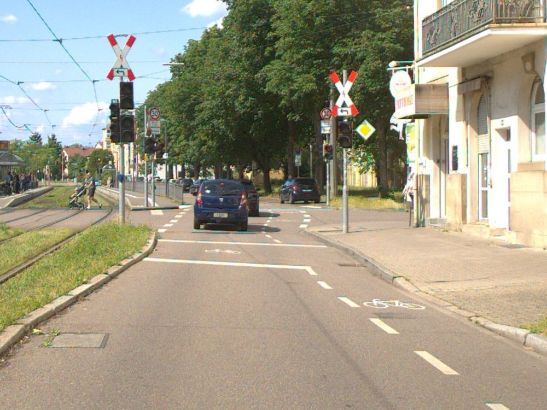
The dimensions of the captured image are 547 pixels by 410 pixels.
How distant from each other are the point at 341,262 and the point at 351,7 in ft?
94.6

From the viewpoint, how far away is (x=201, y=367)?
23.5 feet

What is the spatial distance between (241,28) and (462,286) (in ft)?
143

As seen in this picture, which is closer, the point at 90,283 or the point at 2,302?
the point at 2,302

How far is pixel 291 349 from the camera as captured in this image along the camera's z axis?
814 centimetres

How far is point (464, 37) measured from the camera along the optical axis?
19.4 metres

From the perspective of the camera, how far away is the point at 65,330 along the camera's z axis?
867cm

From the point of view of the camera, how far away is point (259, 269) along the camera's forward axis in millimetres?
15271

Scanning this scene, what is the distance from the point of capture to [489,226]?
70.8 ft

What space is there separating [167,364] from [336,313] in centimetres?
368

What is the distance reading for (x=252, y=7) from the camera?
2115 inches

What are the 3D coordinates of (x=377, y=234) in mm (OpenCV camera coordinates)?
(2739, 744, 23528)

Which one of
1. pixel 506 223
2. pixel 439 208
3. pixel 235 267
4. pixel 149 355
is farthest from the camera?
pixel 439 208

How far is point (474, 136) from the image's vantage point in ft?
75.8

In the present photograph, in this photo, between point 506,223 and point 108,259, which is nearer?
point 108,259

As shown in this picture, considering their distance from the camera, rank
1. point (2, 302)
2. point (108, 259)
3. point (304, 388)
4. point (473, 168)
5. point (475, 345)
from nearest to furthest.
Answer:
point (304, 388) < point (475, 345) < point (2, 302) < point (108, 259) < point (473, 168)

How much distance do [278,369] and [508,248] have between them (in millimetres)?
12048

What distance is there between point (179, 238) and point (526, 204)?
845 centimetres

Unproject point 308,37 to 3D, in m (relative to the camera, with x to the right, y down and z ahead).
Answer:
(1.82, -8.30, 45.97)

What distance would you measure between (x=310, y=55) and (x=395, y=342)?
38.5 m

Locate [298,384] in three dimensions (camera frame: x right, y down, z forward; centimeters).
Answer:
(19, 130, 680)

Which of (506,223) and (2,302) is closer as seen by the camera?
(2,302)

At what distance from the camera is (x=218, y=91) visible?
190ft
